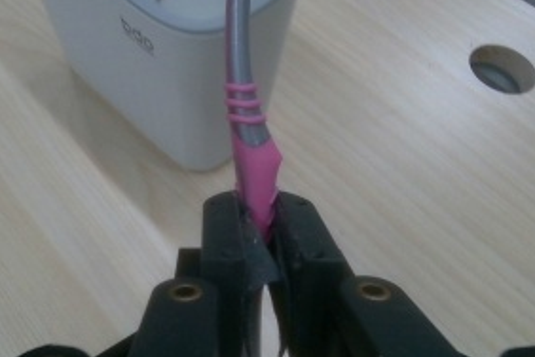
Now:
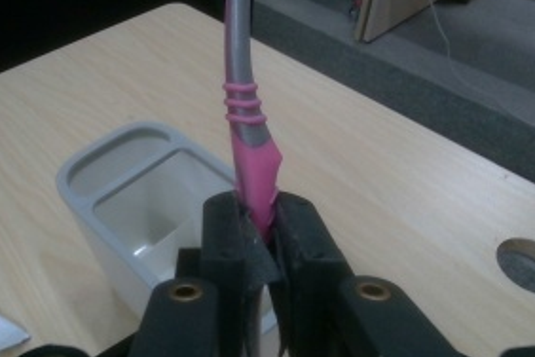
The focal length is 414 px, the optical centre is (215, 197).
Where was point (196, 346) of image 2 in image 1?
on the gripper
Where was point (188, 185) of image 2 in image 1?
out of view
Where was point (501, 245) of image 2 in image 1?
[475, 50]
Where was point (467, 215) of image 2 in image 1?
[446, 22]
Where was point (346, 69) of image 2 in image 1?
out of view
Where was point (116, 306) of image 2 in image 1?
[77, 88]
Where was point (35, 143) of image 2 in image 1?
out of view
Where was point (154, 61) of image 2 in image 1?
out of view
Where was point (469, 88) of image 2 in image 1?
out of view
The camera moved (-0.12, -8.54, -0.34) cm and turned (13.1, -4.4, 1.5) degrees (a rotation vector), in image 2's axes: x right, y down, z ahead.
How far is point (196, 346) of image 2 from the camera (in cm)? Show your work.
Same point in image 1: it moves with the camera, so can't triangulate
Depth ≈ 5.8 cm
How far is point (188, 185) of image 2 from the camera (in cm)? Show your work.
Same point in image 1: out of view, so can't triangulate
Depth ≈ 27.3 cm
